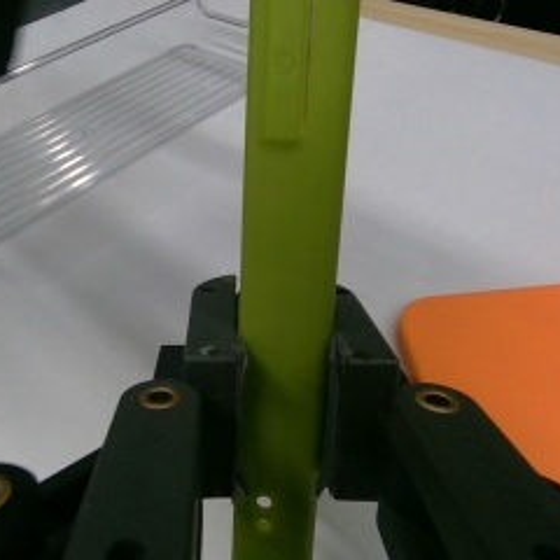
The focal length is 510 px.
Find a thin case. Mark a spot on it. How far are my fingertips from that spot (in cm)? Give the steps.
Where the fingertips would meet: pixel (259, 309), depth ≈ 11.2 cm
Thin case: pixel (290, 234), depth ≈ 7.5 cm
Forward = object depth - fingertip depth = 7.5 - 11.2 = -3.7 cm
Right of the fingertips ≈ 0.2 cm
Down from the fingertips ≈ -1.3 cm
Distance = √(forward² + right² + down²) = √((-3.7)² + 0.2² + (-1.3)²) = 3.9 cm
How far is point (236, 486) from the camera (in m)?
0.085
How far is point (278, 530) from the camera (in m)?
0.087
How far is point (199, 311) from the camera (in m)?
0.089
